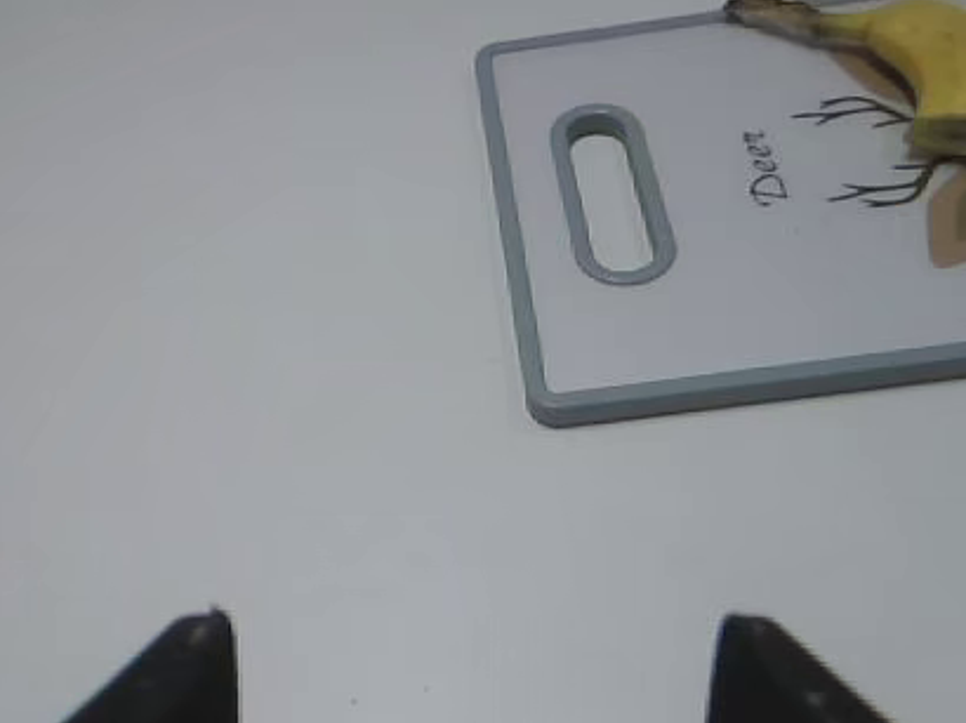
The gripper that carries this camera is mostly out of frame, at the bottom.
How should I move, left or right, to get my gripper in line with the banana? right
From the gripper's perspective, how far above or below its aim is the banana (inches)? up 1.6
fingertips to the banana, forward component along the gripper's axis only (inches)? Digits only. 15.8
